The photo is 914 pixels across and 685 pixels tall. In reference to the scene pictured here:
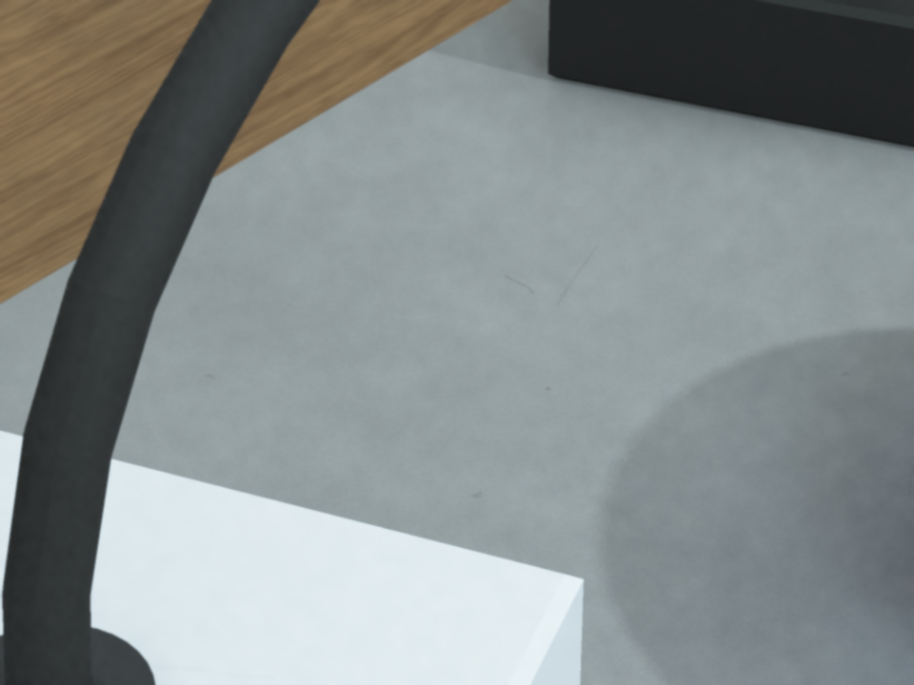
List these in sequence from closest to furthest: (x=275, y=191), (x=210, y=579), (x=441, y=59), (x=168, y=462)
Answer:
(x=210, y=579) → (x=168, y=462) → (x=275, y=191) → (x=441, y=59)

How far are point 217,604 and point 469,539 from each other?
0.197m

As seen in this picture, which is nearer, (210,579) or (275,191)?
(210,579)

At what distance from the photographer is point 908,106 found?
63.6 cm

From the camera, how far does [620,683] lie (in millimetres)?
492

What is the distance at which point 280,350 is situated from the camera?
0.578 m

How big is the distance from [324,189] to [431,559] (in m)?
0.301

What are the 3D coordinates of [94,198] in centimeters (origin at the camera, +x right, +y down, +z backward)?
(-24.5, -9.8, -170.1)

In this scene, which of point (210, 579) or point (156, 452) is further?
point (156, 452)

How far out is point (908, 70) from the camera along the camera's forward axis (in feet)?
2.066

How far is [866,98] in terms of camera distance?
2.096 feet

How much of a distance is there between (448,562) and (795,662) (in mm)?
175

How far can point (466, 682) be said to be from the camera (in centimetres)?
32.0

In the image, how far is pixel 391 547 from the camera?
341mm

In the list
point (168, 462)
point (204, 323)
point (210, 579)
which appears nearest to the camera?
point (210, 579)

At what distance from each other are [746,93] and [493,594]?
34.0 cm

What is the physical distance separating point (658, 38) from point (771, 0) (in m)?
0.033

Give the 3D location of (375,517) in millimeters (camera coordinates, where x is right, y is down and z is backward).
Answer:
(-17, 37, -532)

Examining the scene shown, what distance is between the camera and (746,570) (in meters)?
0.518

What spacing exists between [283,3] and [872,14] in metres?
0.349

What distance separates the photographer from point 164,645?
12.84 inches

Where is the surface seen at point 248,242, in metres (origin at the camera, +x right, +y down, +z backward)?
(-0.051, -0.024, -0.613)
